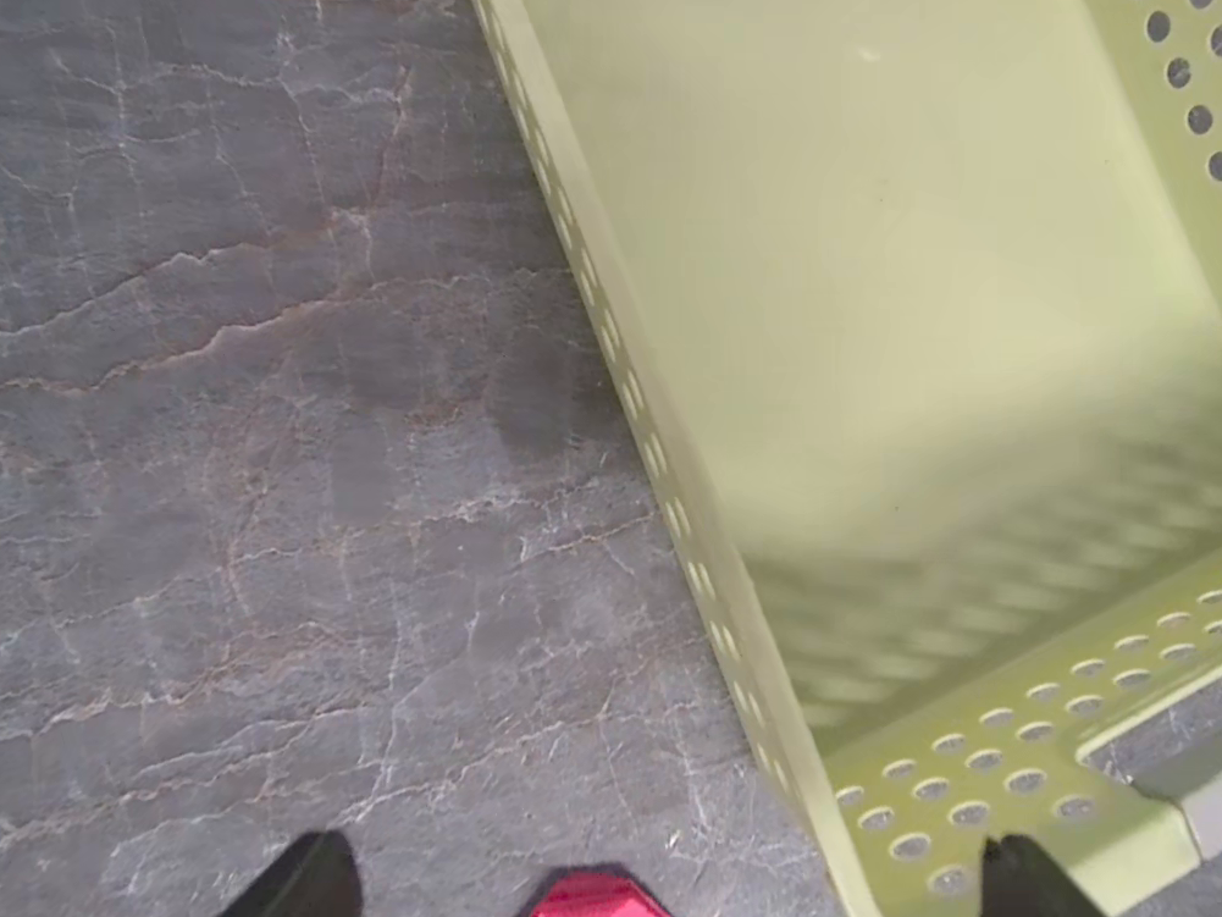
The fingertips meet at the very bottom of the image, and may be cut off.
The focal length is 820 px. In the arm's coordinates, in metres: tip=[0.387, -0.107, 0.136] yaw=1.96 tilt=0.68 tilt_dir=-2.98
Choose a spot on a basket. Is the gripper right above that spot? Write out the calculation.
Basket: pixel (1113, 364)
Spot straight below the gripper: (569, 722)
Gap right in the picture ≈ 0.165 m
Gap up in the picture ≈ 0.093 m
Picture right, in the arm's axes = (cos(yaw), sin(yaw)) = (cos(1.96), sin(1.96)) = (-0.379, 0.925)
Picture up, in the arm's axes = (-sin(yaw), cos(yaw)) = (-0.925, -0.379)
Move = gap right × picture right + gap up × picture up = 0.165 × (-0.379, 0.925) + 0.093 × (-0.925, -0.379) = (-0.149, 0.117) m
New position = tip + move = (0.387, -0.107) + (-0.149, 0.117) = (0.238, 0.010) m
Length of the move = √((-0.149)² + 0.117²) = 0.189 m
Lined up (within 0.02 m)? 0.189 ≥ 0.02, so no
